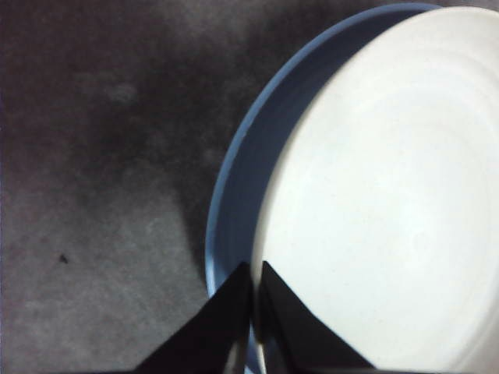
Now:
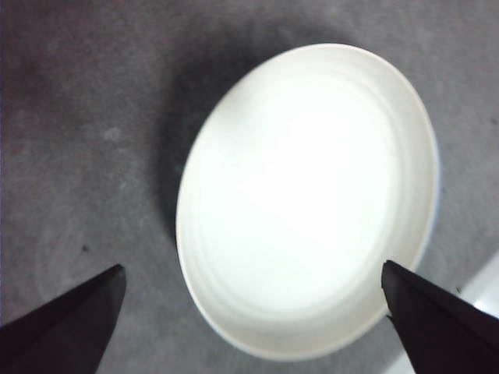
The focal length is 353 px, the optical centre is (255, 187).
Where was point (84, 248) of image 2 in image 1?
[62, 258]
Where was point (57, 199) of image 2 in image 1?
[28, 182]
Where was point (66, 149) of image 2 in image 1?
[49, 107]
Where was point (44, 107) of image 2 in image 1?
[22, 37]
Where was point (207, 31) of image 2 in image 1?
out of view
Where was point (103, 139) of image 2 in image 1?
[108, 98]
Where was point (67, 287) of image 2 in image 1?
[32, 313]
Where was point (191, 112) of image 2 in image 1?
[238, 76]
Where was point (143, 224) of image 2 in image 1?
[151, 229]
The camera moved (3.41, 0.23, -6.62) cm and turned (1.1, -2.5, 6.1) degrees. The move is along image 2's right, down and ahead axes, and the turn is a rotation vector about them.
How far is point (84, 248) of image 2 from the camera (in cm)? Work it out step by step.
In image 1: (62, 258)
Lens distortion: small
Corrected for the turn = (62, 258) rotated by (-1.1, 2.5, -6.1) degrees = (89, 282)
Disparity in y = 282 - 248 = 34 px
Pixels from centre = 282 - 187 = 95 px
Depth = (focal length * move down - pixels from centre * move ahead) / disparity = (353 * 0.23 - 95 * (-6.62)) / 34 = (81.19 - (-628.9)) / 34 = 710.09 / 34 = 20.9 cm
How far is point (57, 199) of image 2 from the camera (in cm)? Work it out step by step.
In image 1: (28, 182)
Lens distortion: small
Corrected for the turn = (28, 182) rotated by (-1.1, 2.5, -6.1) degrees = (50, 212)
Disparity in y = 212 - 199 = 13 px
Pixels from centre = 212 - 187 = 25 px
Depth = (focal length * move down - pixels from centre * move ahead) / disparity = (353 * 0.23 - 25 * (-6.62)) / 13 = (81.19 - (-165.5)) / 13 = 246.69 / 13 = 19.0 cm
